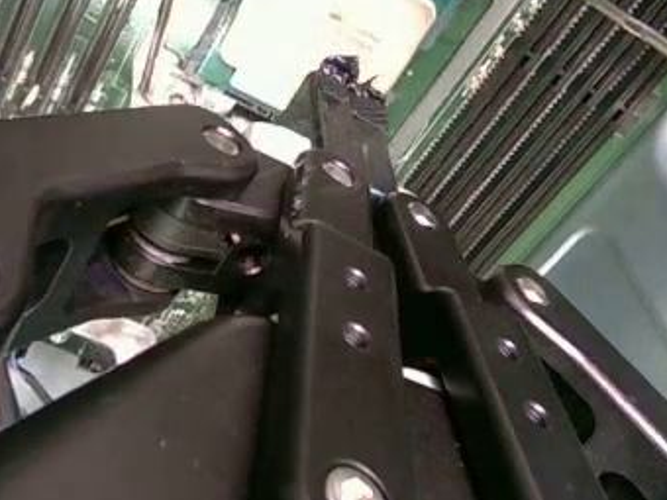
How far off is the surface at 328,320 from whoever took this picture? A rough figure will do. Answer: The camera's distance to the surface at 328,320 comes out to 85 mm.
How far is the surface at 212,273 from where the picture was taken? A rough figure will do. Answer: The distance from the camera to the surface at 212,273 is 113 mm.
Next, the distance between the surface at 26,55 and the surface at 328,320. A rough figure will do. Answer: The surface at 26,55 and the surface at 328,320 sit about 142 mm from each other.
